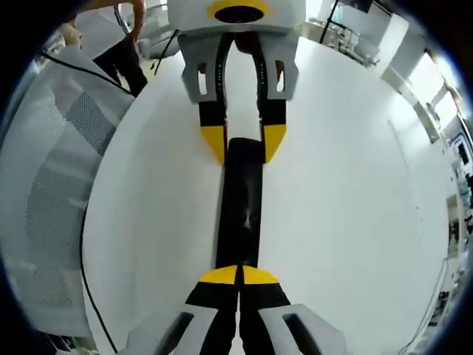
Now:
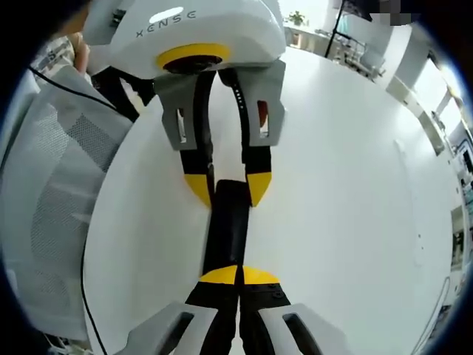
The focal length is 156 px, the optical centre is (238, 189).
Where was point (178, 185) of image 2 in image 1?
[188, 149]
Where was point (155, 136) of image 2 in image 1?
[160, 108]
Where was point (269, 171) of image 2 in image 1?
[284, 123]
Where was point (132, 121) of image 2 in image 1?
[135, 96]
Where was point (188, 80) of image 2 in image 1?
[213, 42]
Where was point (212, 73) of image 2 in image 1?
[232, 37]
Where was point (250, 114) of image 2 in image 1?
[268, 70]
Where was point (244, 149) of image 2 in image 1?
[262, 103]
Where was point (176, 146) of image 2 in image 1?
[195, 98]
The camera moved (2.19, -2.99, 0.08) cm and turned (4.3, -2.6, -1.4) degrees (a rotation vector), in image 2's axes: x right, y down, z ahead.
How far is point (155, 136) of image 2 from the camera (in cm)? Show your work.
Match in image 1: (160, 108)
Lens distortion: too large to triangulate
Estimated depth ≈ 20.9 cm
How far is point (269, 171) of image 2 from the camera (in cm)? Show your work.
Match in image 1: (284, 123)
Lens distortion: too large to triangulate
Estimated depth ≈ 12.3 cm
